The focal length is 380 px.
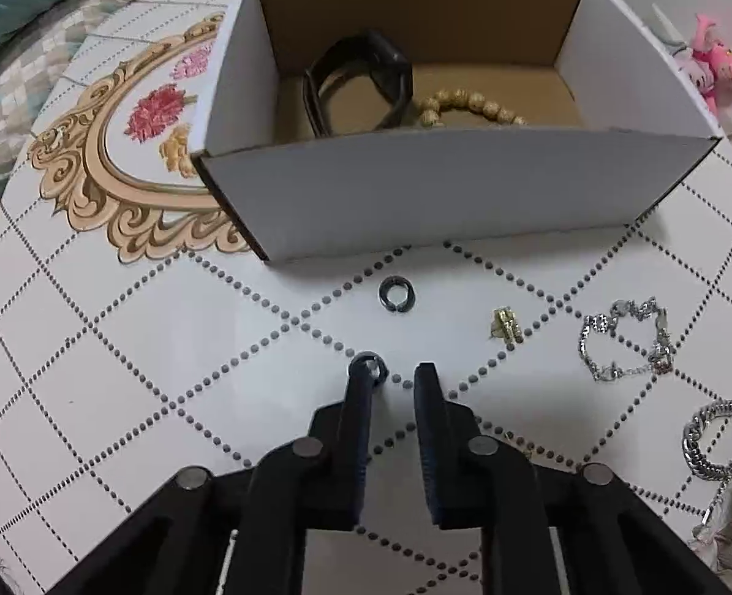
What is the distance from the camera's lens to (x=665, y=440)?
0.121 metres

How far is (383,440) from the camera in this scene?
0.429ft

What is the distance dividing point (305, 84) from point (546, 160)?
0.380 feet

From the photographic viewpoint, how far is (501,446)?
0.251 feet

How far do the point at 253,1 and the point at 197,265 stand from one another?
12.3 cm

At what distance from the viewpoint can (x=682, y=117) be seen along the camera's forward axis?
0.098 m

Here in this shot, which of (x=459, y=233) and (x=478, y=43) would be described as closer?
(x=459, y=233)

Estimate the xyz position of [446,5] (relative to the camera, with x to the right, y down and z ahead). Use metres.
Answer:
(0.039, -0.149, 0.146)

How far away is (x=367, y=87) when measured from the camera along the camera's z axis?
178 millimetres

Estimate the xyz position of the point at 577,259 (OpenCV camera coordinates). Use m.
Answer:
(0.094, -0.016, 0.148)

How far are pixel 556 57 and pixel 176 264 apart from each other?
0.801 feet

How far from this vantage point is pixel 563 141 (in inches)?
3.52

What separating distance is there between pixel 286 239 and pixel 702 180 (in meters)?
0.249

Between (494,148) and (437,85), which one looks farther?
(437,85)

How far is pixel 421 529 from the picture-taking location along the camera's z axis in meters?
0.120

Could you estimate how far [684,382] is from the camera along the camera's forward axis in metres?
0.127

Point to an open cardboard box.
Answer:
[445,185]

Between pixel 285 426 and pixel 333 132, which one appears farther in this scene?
pixel 333 132
